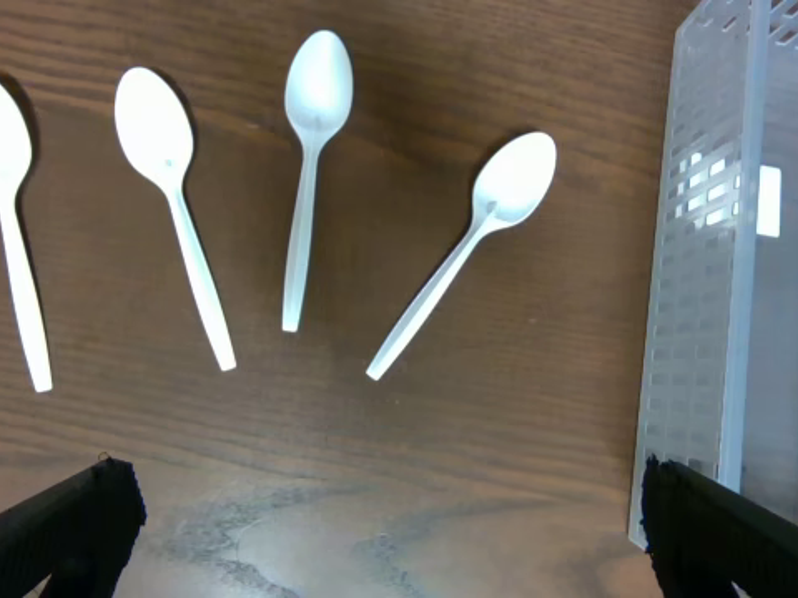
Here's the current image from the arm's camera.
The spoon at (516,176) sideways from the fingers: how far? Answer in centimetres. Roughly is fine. The sideways correction needed to align the end effector with the spoon at (516,176) is 8 centimetres to the right.
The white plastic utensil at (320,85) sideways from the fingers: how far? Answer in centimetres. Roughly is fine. The sideways correction needed to align the end effector with the white plastic utensil at (320,85) is 4 centimetres to the left.
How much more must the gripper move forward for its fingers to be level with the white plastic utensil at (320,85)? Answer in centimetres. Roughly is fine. The forward offset of the white plastic utensil at (320,85) from the gripper's fingertips along the tool axis is 25 centimetres.
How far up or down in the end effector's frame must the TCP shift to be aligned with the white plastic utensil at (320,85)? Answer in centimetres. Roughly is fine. The up/down move of the end effector in its own frame that lines it up with the white plastic utensil at (320,85) is 5 centimetres up.
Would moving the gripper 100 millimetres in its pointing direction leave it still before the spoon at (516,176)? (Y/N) Y
